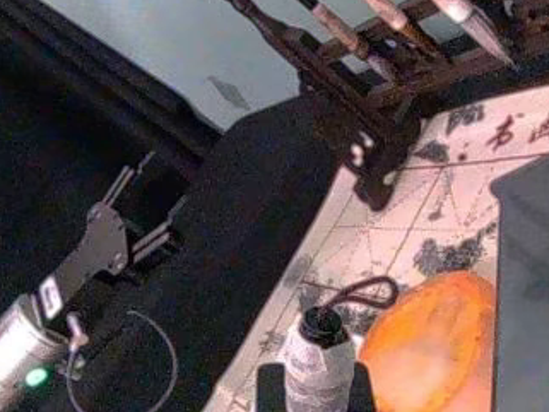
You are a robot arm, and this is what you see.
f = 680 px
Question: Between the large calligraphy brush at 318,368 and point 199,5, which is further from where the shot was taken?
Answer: I'd go with point 199,5.

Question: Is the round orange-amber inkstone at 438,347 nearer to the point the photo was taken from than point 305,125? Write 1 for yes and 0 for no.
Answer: 1

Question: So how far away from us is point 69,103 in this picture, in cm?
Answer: Approximately 101.7 cm.

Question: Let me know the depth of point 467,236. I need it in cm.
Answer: The camera is 37.6 cm from point 467,236.

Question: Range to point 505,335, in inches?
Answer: Point 505,335 sits about 8.3 in away.

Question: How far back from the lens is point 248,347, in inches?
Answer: 20.7 in or so.

